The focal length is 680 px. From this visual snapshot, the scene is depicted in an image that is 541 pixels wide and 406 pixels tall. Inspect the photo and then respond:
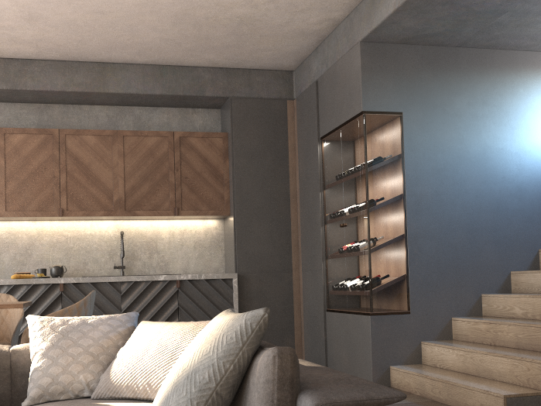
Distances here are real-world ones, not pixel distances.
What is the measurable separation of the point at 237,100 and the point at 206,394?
18.1ft

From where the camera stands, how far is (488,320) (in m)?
5.07

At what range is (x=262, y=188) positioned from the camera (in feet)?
23.1

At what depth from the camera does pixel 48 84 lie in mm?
6602

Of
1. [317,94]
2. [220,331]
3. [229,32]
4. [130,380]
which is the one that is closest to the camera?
[220,331]

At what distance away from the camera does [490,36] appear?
5649 mm

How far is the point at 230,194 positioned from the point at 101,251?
1.46 metres

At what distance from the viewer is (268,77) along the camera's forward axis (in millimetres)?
7214

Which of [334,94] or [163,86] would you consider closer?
[334,94]

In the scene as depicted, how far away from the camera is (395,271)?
18.0 feet

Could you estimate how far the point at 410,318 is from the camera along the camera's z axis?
546 centimetres

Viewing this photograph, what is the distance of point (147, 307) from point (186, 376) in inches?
189

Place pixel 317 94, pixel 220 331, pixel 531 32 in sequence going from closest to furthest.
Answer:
pixel 220 331 < pixel 531 32 < pixel 317 94

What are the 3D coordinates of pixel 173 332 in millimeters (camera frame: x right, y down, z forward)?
(-412, 549, 2868)

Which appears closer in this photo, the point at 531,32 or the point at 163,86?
the point at 531,32

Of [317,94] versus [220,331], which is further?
[317,94]

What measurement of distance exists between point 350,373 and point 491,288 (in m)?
1.37

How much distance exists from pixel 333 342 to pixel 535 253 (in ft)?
6.20

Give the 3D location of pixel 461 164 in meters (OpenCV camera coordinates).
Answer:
(1.57, -0.31, 5.74)

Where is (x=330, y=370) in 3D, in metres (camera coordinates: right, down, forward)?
(0.18, 0.51, 2.04)

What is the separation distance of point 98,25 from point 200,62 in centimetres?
130

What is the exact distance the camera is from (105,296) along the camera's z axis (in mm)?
6407

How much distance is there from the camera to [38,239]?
6.86 m
